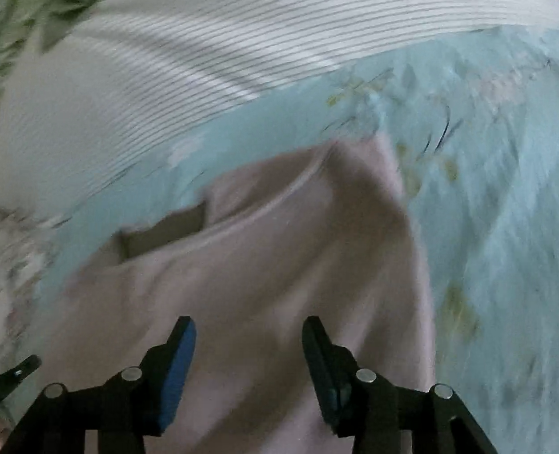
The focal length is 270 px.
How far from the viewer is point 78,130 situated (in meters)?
0.364

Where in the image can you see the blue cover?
(517, 226)

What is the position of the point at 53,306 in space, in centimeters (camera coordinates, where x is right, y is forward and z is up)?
(-41.4, 36.6, -13.8)

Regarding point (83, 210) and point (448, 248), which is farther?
point (83, 210)

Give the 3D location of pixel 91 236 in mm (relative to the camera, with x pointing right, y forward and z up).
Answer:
(-324, 397, -10)

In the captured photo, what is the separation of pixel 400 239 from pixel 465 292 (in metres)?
0.049

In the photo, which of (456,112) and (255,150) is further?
(255,150)

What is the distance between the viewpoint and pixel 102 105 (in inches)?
13.36

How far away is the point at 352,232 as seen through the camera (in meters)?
0.171

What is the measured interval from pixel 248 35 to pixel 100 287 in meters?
0.383

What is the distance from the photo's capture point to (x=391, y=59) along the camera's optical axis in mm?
267

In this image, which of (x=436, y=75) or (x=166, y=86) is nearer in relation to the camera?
(x=436, y=75)

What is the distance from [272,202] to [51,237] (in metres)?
0.635

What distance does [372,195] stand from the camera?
172 millimetres

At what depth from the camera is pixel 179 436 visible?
0.124m

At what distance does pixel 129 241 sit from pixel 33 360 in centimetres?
22.5

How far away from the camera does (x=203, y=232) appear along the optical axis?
0.252 meters

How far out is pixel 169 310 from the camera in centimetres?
21.6
